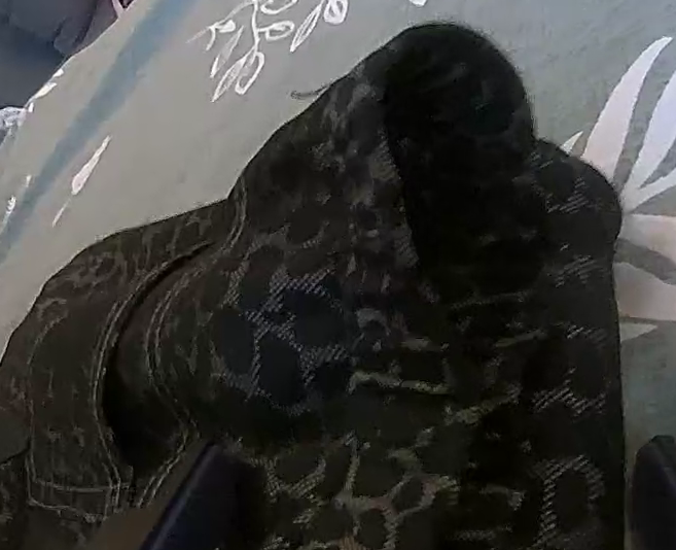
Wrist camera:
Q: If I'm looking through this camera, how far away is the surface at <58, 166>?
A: 65.2 cm
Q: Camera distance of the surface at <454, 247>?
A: 11.5 cm
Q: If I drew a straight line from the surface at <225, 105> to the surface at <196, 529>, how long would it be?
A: 33.6 cm
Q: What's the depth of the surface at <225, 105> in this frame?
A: 39.1 cm
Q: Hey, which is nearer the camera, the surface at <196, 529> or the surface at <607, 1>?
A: The surface at <196, 529>
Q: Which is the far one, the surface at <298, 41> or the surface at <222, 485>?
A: The surface at <298, 41>
